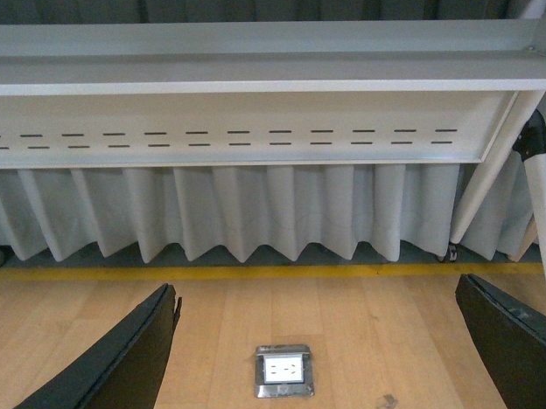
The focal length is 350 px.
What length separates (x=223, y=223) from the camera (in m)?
0.97

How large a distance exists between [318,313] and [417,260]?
1.150ft

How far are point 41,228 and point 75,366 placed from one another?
1.06 m

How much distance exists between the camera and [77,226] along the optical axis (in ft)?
3.19

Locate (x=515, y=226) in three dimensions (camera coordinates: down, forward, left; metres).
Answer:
(0.061, 0.948, -0.669)

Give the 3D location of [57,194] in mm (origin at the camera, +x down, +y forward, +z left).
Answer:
(-26, 902, 562)

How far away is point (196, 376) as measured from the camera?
0.69 m

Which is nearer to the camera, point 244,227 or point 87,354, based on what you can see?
point 87,354

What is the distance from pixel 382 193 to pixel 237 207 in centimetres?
37.4

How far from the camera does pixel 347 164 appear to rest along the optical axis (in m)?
0.83

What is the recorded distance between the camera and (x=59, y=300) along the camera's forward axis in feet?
2.82

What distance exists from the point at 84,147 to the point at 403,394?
2.807 feet

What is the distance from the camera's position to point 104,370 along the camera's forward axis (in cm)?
6.8

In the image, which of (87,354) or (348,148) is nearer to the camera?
(87,354)

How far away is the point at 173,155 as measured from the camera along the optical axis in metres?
0.81

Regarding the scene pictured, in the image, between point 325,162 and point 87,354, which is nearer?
point 87,354

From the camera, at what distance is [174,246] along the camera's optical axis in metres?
1.04
